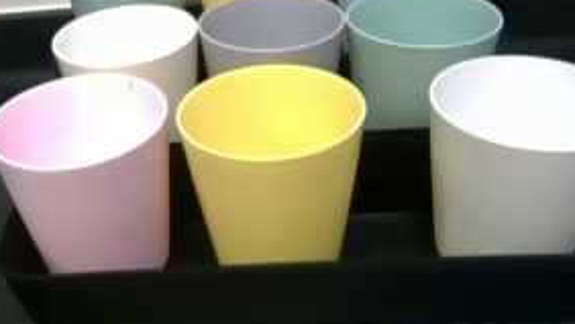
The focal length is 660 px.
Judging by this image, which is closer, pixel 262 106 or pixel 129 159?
pixel 129 159

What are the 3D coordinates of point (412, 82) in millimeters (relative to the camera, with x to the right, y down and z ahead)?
(67, -43, 366)

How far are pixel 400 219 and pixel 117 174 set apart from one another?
168 millimetres

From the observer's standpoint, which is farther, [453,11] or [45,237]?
[453,11]

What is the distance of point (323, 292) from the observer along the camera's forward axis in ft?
0.954

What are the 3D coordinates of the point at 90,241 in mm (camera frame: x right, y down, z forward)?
(-85, 34, 276)

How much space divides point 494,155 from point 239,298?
123 mm

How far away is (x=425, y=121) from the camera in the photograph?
0.378 meters

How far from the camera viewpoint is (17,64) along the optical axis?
0.543 meters

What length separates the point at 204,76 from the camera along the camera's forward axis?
0.396 metres

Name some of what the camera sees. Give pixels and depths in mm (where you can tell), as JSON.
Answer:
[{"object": "white cup", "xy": [531, 155], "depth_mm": 269}, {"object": "pink cup", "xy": [82, 172], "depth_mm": 255}, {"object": "yellow cup", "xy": [272, 162]}, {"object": "tray", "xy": [319, 292], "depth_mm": 291}]

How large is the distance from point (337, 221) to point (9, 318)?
0.165 m

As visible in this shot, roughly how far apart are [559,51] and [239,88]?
322 millimetres

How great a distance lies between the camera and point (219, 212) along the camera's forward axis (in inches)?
11.45

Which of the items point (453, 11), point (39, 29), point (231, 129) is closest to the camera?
point (231, 129)

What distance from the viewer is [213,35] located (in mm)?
391

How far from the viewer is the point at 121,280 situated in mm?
277

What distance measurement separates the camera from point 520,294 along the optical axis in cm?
29.7
